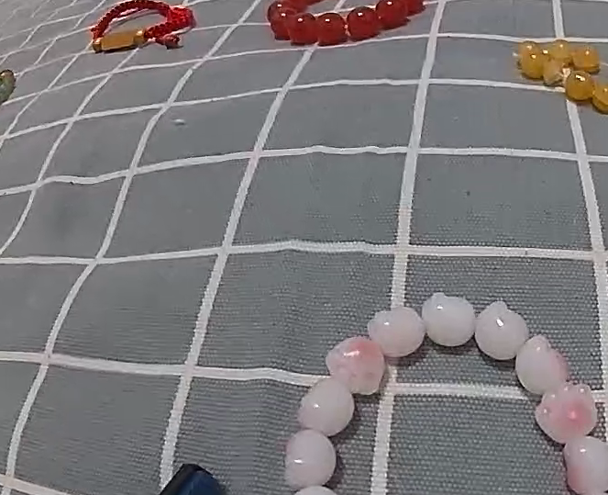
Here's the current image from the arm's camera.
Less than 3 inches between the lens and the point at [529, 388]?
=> no
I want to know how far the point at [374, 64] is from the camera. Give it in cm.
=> about 20.3 centimetres
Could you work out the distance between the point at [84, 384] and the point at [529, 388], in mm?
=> about 112 millimetres
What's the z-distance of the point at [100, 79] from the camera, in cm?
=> about 25.8 centimetres
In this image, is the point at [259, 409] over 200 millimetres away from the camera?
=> no
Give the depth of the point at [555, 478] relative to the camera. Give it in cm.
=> about 9.7 centimetres
